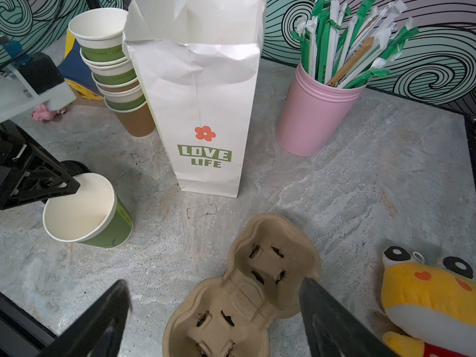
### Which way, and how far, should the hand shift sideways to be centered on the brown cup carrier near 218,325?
0.8 cm right

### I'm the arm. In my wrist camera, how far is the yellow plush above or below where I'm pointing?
14.5 cm down

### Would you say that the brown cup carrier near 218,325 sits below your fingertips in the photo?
yes

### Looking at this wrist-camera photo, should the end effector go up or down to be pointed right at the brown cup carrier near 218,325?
down

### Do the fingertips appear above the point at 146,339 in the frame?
yes

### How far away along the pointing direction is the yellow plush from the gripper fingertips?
8.2 cm

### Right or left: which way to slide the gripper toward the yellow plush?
right

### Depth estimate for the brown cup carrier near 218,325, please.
25.8 cm

